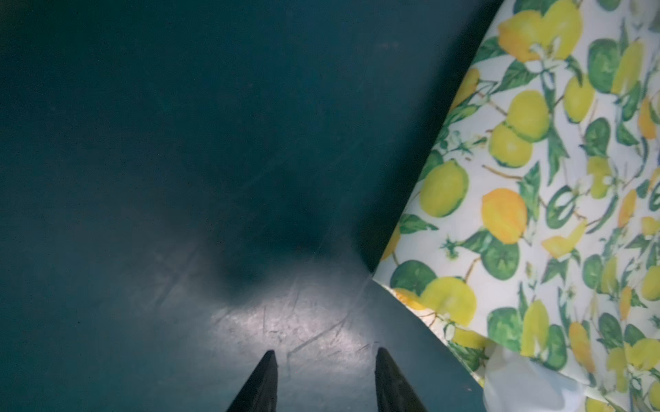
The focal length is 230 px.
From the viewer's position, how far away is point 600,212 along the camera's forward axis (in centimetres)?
13.6

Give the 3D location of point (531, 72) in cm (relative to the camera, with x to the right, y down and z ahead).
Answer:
(10.8, -7.1, 12.1)

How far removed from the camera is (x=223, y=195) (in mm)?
114

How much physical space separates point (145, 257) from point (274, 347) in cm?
8.1

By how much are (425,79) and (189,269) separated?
0.514ft

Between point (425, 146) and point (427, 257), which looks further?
point (425, 146)

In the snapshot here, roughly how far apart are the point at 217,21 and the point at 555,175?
178 millimetres

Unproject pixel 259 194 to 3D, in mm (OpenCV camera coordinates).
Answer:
(-34, -11, 118)

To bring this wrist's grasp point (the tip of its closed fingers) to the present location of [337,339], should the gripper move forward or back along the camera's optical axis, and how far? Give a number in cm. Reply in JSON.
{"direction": "forward", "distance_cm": 4.9}

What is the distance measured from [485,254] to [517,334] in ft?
0.13

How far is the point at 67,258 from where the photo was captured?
0.340 feet

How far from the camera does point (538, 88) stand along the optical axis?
0.400 ft

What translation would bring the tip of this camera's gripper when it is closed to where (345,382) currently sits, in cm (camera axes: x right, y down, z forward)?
(1.4, 5.0, 5.6)

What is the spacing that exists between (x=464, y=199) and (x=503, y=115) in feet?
0.17

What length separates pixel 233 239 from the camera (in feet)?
0.39

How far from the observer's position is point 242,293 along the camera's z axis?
0.409 feet

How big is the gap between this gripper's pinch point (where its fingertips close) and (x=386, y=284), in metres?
0.04

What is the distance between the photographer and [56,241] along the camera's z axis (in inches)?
4.00

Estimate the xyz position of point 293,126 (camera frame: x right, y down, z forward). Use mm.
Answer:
(-17, -42, 116)

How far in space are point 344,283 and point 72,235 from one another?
132mm

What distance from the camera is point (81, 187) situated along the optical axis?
10.0cm

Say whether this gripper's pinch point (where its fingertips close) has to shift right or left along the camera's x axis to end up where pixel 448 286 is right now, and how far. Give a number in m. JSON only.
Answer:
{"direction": "right", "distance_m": 0.058}

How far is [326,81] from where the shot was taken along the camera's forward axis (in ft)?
0.38
